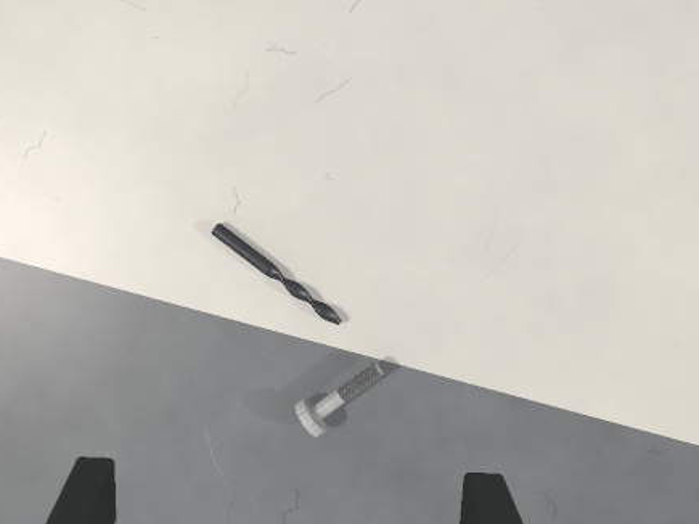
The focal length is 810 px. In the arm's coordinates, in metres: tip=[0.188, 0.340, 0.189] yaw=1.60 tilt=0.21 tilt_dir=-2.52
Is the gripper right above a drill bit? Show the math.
Drill bit: pixel (272, 272)
Spot straight below the gripper: (358, 259)
Error right in the image ≈ -0.033 m
Error up in the image ≈ -0.006 m
Image right, in the arm's axes = (cos(yaw), sin(yaw)) = (cos(1.60), sin(1.60)) = (-0.029, 1.000)
Image up, in the arm's axes = (-sin(yaw), cos(yaw)) = (-1.000, -0.029)
Move = error right * image right + error up * image up = -0.033 * (-0.029, 1.000) + (-0.006) * (-1.000, -0.029) = (0.007, -0.033) m
New position = tip + move = (0.188, 0.340) + (0.007, -0.033) = (0.195, 0.307) m
Distance to move = sqrt(0.007^2 + (-0.033)^2) = 0.034 m
Lined up (within 0.02 m)? 0.034 >= 0.02, so no
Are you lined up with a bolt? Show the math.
Bolt: pixel (335, 401)
Spot straight below the gripper: (358, 259)
Error right in the image ≈ -0.007 m
Error up in the image ≈ -0.052 m
Image right, in the arm's axes = (cos(yaw), sin(yaw)) = (cos(1.60), sin(1.60)) = (-0.029, 1.000)
Image up, in the arm's axes = (-sin(yaw), cos(yaw)) = (-1.000, -0.029)
Move = error right * image right + error up * image up = -0.007 * (-0.029, 1.000) + (-0.052) * (-1.000, -0.029) = (0.052, -0.005) m
New position = tip + move = (0.188, 0.340) + (0.052, -0.005) = (0.240, 0.335) m
Distance to move = sqrt(0.052^2 + (-0.005)^2) = 0.052 m
Lined up (within 0.02 m)? 0.052 >= 0.02, so no
